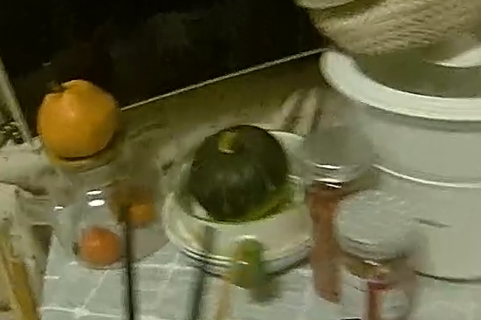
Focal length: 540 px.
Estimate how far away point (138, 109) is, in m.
0.610
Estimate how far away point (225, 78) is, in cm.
60.3
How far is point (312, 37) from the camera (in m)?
0.591
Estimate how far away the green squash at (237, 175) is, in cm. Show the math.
Real span ≈ 9.1 cm
Opposite edges: (237, 125), (237, 221)
Span in the image = 221 − 125 = 96 px
Depth = focal length × real span ÷ span in the image = 540 × 9.1 ÷ 96 = 51.2 cm
